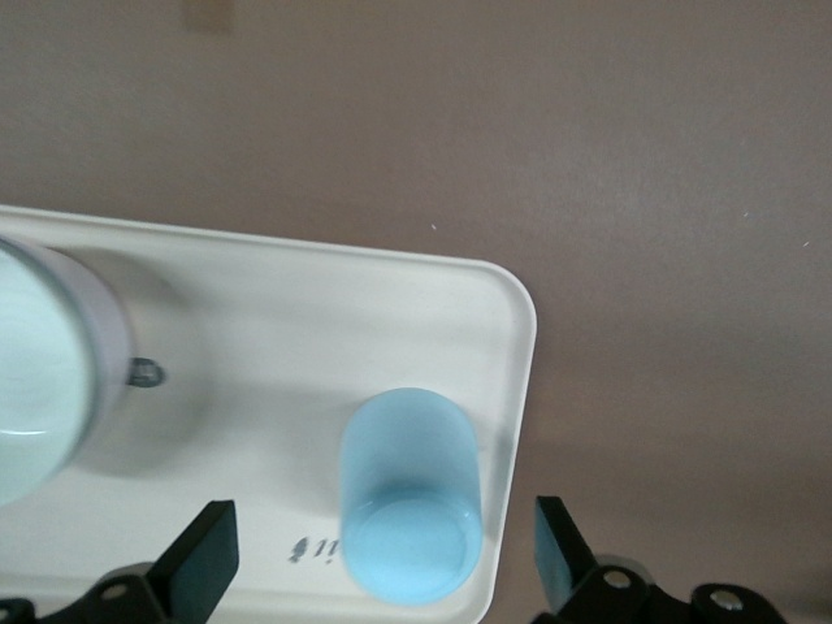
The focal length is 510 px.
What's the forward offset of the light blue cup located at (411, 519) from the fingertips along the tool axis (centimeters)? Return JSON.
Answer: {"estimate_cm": 1.0}
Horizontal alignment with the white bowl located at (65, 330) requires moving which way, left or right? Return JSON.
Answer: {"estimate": "left"}
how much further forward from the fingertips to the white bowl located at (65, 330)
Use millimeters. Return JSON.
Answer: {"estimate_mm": 42}
